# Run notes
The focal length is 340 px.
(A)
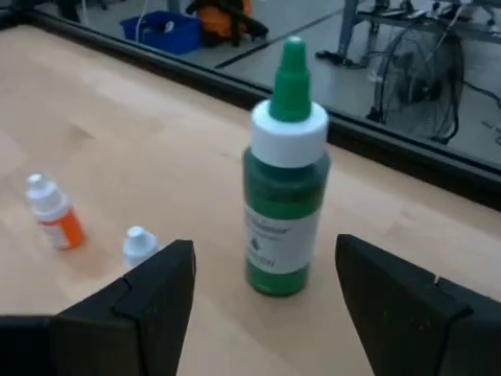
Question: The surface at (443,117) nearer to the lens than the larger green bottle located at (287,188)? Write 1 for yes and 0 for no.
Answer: 0

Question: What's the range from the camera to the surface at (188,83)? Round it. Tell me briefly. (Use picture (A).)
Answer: Roughly 35 cm.

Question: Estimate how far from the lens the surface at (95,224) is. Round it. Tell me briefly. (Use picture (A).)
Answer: That's 21 cm.

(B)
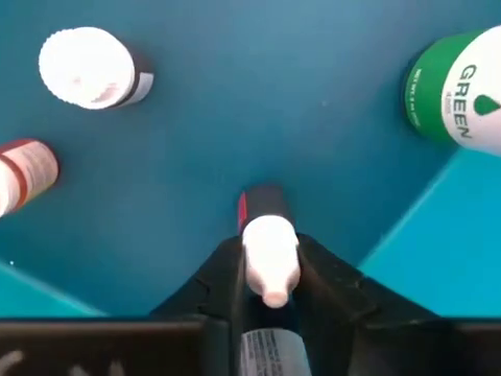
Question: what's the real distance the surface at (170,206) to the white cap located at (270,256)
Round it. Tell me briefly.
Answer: roughly 5 cm

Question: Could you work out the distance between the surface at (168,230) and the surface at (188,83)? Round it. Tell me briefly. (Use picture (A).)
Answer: Just about 20 cm.

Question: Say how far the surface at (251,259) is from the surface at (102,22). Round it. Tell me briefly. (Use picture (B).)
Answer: approx 8 cm

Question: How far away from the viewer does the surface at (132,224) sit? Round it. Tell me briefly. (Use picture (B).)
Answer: Roughly 12 cm from the viewpoint.

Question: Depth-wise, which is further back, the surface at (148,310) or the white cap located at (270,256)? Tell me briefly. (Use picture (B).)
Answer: The surface at (148,310) is more distant.

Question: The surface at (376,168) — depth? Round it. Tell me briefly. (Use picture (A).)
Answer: It's about 25 cm away.

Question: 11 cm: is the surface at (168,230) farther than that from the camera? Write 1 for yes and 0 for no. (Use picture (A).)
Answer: 1

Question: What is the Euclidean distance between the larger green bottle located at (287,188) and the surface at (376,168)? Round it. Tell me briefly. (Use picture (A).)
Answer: Estimated: 14 cm.

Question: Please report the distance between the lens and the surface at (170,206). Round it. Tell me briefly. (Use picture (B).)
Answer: 12 cm, roughly.

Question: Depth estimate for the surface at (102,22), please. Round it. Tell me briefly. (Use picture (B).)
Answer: Estimated at 10 cm.

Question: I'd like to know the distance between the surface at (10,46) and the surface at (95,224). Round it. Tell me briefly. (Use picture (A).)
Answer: My estimate is 40 cm.

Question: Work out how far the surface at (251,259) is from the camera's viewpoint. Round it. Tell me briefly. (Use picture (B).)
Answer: About 9 cm.

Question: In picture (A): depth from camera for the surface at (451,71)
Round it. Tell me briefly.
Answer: 152 cm.

